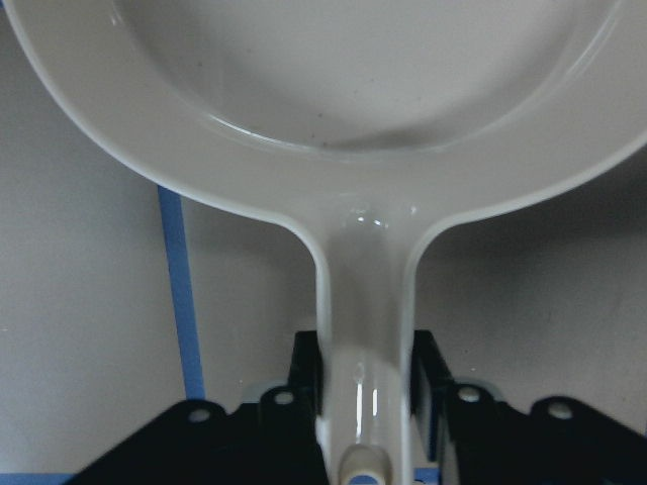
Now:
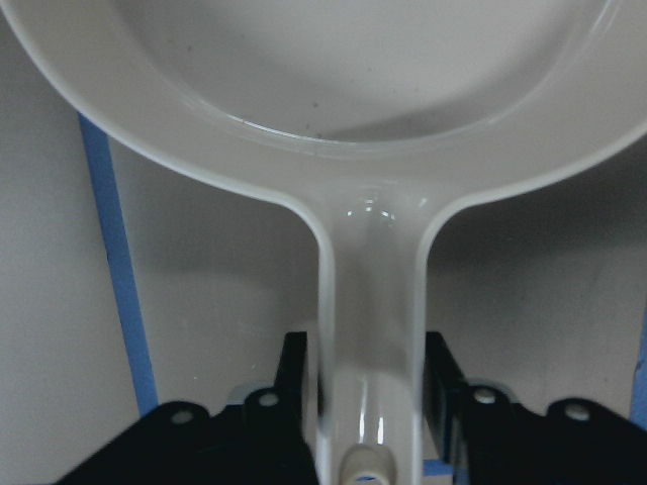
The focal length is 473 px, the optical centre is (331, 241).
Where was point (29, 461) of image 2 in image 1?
[82, 397]
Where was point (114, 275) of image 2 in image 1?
[170, 229]
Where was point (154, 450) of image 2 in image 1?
on the gripper
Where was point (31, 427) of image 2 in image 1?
[86, 366]
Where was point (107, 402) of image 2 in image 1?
[155, 346]
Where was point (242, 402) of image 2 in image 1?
on the gripper
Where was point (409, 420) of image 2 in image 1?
moved
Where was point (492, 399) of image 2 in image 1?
on the gripper
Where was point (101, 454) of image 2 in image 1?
on the gripper
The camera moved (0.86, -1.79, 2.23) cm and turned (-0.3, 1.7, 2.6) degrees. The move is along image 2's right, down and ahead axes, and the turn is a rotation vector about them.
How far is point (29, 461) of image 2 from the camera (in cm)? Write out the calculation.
In image 1: (82, 397)
Lens distortion: small
With the camera's turn undone = (82, 397) rotated by (0.3, -1.7, -2.6) degrees = (72, 408)
Shift in y = 408 - 461 = -53 px
Pixels from centre = 408 - 241 = 167 px
Depth = (focal length * move down - pixels from centre * move ahead) / shift = (473 * (-1.79) - 167 * 2.23) / (-53) = (-846.67 - 372.41) / (-53) = -1219.08 / (-53) = 23.0 cm
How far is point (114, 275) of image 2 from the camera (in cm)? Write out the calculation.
In image 1: (170, 229)
Lens distortion: small
With the camera's turn undone = (170, 229) rotated by (0.3, -1.7, -2.6) degrees = (154, 234)
Shift in y = 234 - 275 = -41 px
Pixels from centre = 234 - 241 = -7 px
Depth = (focal length * move down - pixels from centre * move ahead) / shift = (473 * (-1.79) - (-7) * 2.23) / (-41) = (-846.67 - (-15.61)) / (-41) = -831.06 / (-41) = 20.3 cm
